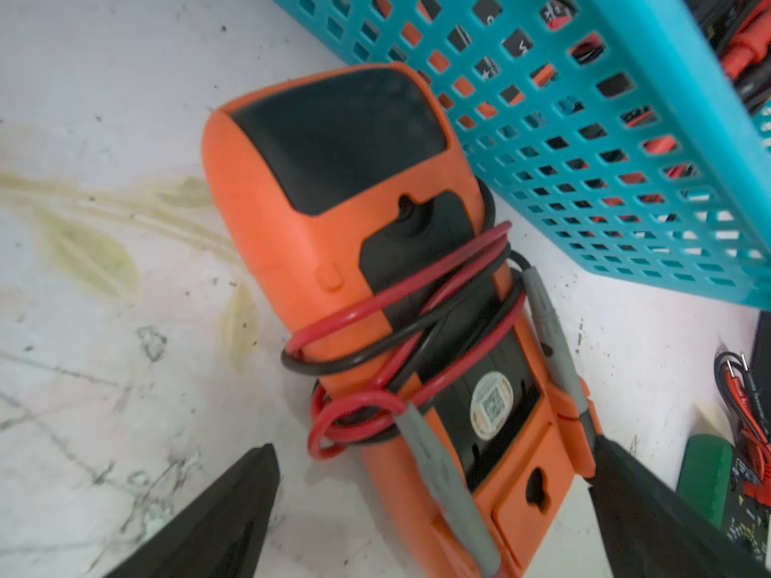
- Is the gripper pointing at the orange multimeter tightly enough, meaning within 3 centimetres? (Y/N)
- N
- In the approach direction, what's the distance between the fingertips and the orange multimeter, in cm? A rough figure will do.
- That'd be 2 centimetres.
